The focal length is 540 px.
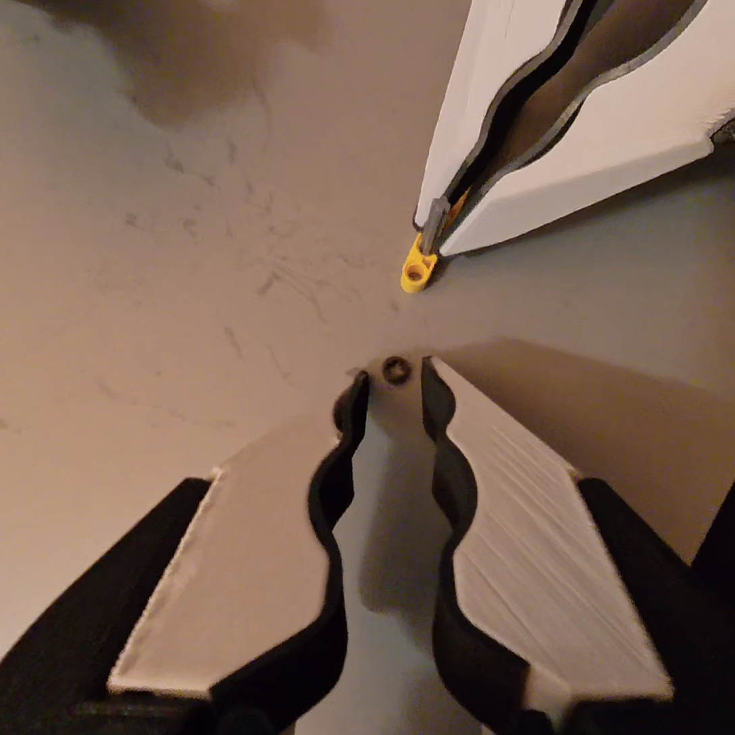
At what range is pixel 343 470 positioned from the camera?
0.102 metres

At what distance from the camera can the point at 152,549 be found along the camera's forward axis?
0.081 m

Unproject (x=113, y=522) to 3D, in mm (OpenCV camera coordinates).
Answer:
(-70, 44, 150)

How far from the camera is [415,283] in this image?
0.509 feet

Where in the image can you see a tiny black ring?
(392,370)

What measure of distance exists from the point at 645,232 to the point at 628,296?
20 millimetres

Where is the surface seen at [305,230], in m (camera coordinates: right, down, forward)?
(-0.017, -0.038, 0.168)

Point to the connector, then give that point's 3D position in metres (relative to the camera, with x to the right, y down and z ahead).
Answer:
(418, 268), at (0.015, -0.026, 0.158)

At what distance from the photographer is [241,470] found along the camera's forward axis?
0.323ft

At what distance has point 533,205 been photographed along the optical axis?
13.1 cm

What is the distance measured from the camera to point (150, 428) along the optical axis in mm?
156

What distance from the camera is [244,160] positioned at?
173mm

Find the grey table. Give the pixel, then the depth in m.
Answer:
(26, 347), 0.163 m

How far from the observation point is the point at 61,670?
6.3cm
